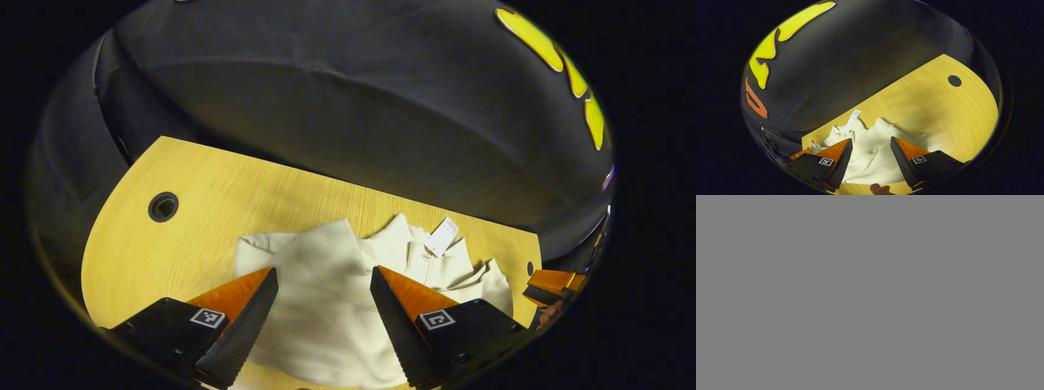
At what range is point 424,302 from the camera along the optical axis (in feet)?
0.30

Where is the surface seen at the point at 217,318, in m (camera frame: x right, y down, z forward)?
(-0.058, 0.065, 0.057)

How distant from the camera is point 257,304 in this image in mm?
95

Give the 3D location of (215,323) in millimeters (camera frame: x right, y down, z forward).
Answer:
(-56, 65, 53)

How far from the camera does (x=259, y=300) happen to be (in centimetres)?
9.9

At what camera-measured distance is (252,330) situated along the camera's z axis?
7.7cm

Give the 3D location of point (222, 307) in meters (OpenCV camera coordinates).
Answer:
(-0.066, 0.070, 0.073)

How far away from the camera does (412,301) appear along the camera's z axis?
9.5 cm

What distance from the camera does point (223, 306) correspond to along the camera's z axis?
0.07 m

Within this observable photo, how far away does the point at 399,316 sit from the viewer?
0.09m

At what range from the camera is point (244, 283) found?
10.9 centimetres

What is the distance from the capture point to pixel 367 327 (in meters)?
0.19
